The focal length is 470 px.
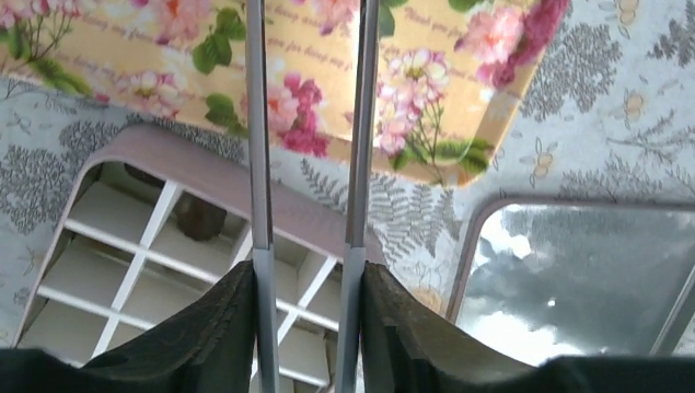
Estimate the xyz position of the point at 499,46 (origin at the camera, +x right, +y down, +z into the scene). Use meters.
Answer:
(0.084, -0.083, 0.269)

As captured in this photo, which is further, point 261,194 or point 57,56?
point 57,56

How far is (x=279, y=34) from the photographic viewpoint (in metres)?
0.249

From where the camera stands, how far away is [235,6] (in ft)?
0.790

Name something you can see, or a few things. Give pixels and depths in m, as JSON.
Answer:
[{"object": "floral tray", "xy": [73, 12], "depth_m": 0.232}, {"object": "silver tin", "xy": [588, 264], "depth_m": 0.343}, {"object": "pink gridded box", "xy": [181, 153], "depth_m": 0.246}]

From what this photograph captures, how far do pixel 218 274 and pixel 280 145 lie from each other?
79mm

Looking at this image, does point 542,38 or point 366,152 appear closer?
point 366,152

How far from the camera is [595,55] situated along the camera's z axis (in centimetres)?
28.2

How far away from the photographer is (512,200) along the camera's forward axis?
311 mm

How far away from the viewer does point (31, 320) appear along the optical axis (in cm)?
25.2

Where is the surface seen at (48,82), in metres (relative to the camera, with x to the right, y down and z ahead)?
(-0.152, -0.058, 0.231)

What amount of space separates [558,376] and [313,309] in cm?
24.0

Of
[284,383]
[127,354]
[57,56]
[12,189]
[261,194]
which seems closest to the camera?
[127,354]

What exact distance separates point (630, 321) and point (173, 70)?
375 millimetres

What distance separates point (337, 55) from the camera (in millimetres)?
258

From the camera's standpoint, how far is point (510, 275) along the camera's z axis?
0.339 m

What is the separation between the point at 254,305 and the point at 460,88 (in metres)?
0.199

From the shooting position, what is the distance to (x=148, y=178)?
0.257 m
